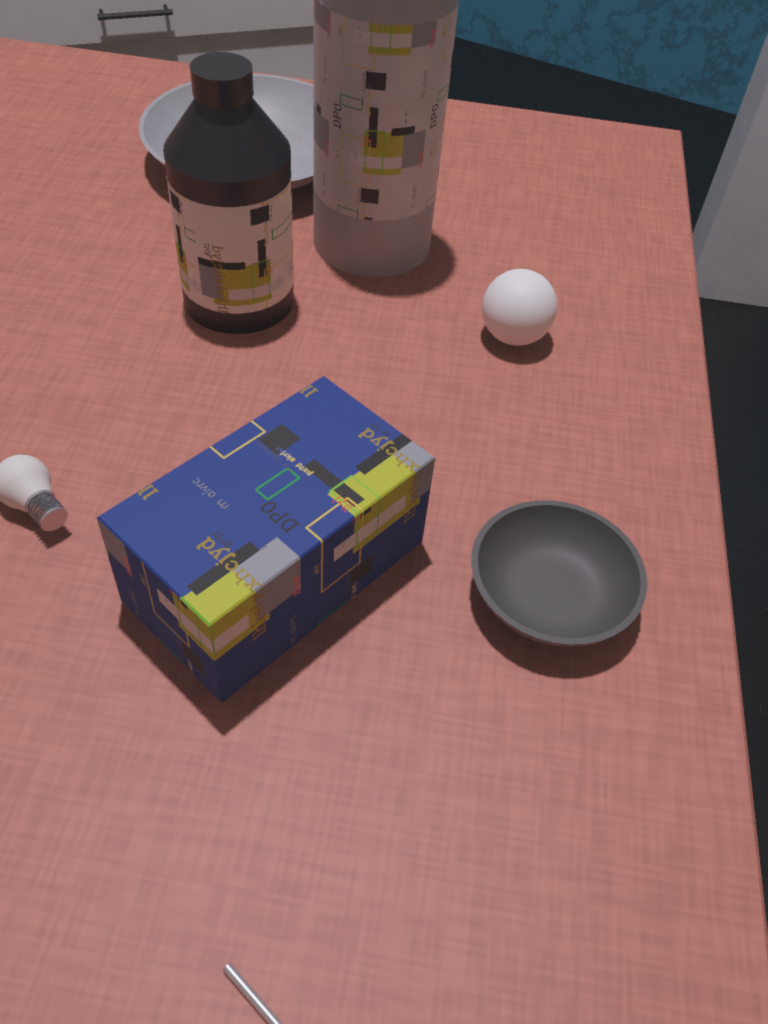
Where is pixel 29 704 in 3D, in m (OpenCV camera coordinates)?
(-0.145, 0.078, 0.367)

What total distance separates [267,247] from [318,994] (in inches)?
14.02

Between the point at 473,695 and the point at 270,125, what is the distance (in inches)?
11.80

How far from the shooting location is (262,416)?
0.39 meters

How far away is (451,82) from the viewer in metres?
2.70

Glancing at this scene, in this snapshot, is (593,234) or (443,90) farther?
(593,234)

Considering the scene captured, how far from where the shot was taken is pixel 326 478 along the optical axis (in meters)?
0.37

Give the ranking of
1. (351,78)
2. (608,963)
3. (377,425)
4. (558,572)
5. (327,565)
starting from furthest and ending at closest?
(351,78)
(558,572)
(377,425)
(327,565)
(608,963)

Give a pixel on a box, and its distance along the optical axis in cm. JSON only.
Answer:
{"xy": [268, 532], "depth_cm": 35.4}

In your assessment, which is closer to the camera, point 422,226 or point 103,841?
point 103,841

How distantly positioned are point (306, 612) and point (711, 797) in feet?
0.59

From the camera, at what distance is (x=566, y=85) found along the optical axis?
2.73 m

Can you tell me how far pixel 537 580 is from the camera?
41.7 centimetres

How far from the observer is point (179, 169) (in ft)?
1.48

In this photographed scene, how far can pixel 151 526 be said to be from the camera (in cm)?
35.2

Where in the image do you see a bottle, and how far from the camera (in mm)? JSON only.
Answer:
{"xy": [231, 201], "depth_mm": 454}

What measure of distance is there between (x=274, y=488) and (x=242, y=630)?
0.06 meters

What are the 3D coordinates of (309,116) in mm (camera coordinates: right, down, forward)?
(-55, -289, 659)

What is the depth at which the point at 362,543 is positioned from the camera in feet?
1.25
